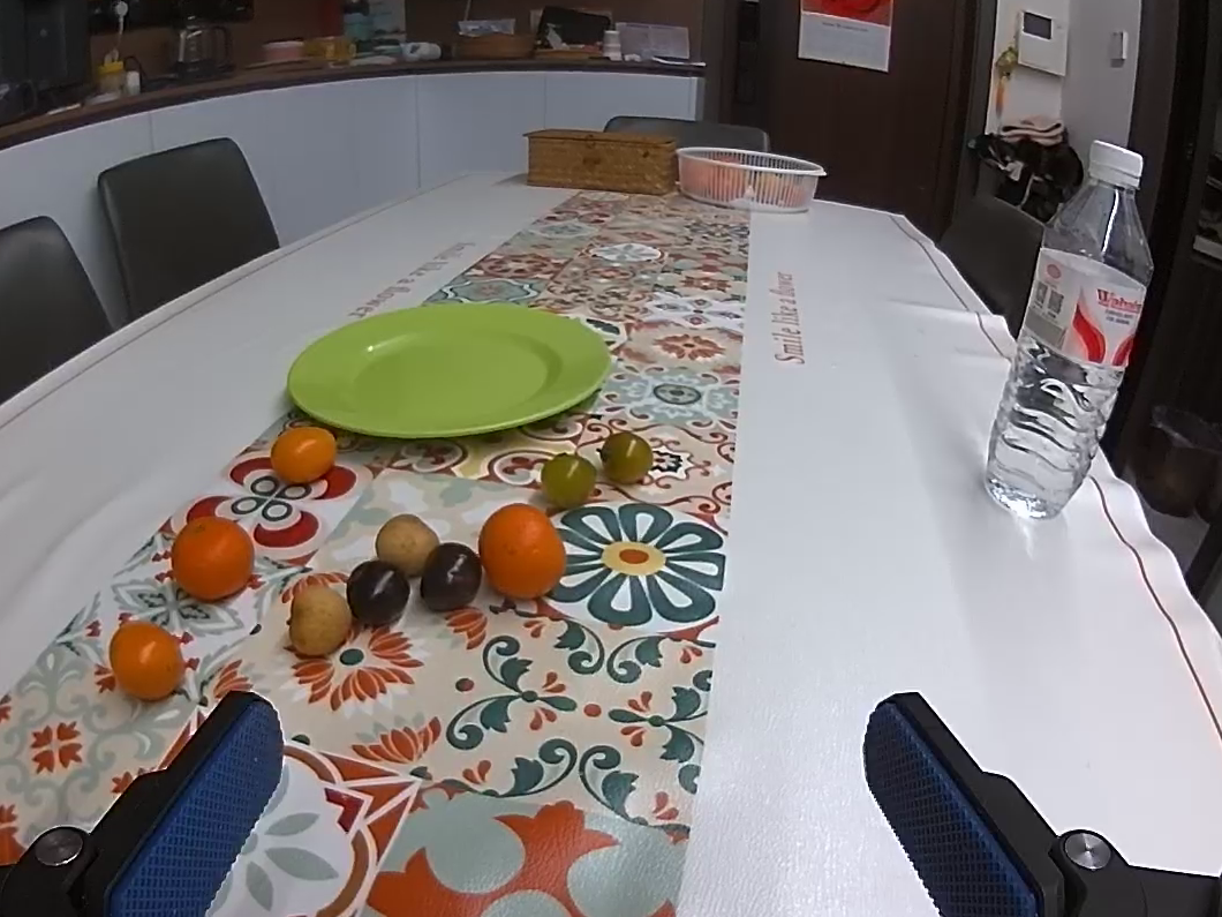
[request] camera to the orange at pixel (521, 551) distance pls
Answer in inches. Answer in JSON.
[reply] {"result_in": 11.4}
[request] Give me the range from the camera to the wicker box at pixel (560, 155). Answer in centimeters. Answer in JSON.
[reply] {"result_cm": 116.0}
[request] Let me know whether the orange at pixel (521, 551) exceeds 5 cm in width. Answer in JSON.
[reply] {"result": false}
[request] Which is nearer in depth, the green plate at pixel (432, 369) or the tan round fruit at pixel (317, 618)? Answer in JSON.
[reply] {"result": "tan round fruit"}
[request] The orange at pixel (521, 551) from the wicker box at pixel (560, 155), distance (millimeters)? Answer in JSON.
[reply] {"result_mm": 1061}
